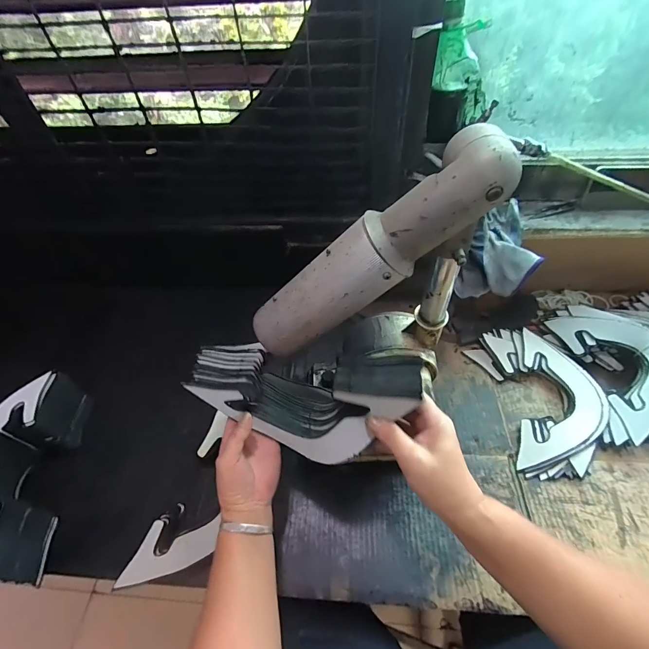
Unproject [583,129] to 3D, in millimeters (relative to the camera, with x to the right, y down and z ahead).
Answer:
(471, -355, 621)

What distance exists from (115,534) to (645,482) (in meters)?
0.791

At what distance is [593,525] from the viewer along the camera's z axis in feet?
1.575

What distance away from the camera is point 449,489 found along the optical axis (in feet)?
1.003

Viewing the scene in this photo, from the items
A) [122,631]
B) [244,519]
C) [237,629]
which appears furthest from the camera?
[122,631]

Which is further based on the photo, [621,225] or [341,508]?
[621,225]

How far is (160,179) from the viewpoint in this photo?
1.942ft

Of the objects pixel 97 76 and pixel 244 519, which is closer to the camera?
pixel 244 519

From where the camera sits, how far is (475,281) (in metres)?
0.591

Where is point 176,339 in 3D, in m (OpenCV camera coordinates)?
(-0.280, 0.028, 0.648)

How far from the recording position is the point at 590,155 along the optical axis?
655 mm

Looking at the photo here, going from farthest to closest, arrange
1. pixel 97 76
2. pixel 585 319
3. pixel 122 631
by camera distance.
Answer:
1. pixel 122 631
2. pixel 585 319
3. pixel 97 76

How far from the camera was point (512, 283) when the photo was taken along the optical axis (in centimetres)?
54.7

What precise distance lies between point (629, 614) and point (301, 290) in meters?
0.370

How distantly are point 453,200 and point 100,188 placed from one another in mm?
619

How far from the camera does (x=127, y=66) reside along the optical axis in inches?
18.59

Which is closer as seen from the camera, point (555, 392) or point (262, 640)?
point (262, 640)

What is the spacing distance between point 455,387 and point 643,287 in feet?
1.490

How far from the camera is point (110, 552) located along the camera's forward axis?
0.488 m

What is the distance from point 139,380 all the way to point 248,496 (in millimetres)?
343

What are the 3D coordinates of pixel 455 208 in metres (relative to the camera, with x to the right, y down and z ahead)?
(0.094, -0.082, 0.244)

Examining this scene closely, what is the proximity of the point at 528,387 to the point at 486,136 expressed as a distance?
0.519 metres

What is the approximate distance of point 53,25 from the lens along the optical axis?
0.443 metres
